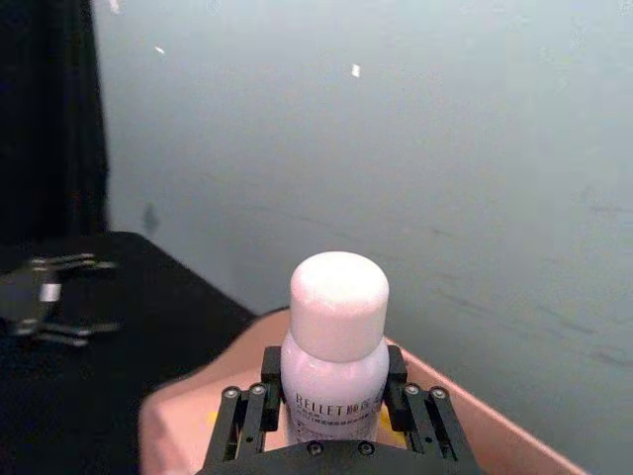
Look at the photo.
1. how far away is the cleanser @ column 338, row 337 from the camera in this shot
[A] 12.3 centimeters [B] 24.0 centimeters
A
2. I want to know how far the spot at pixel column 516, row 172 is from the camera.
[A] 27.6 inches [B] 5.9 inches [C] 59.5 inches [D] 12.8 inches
D
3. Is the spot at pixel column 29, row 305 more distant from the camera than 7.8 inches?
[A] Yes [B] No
A
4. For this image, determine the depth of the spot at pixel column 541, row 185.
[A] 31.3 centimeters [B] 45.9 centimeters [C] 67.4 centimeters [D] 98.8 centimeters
A
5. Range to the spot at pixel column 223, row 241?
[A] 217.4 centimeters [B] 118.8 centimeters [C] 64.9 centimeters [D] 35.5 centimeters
C
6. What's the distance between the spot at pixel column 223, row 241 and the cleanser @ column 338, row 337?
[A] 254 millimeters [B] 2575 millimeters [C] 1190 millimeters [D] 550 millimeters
D
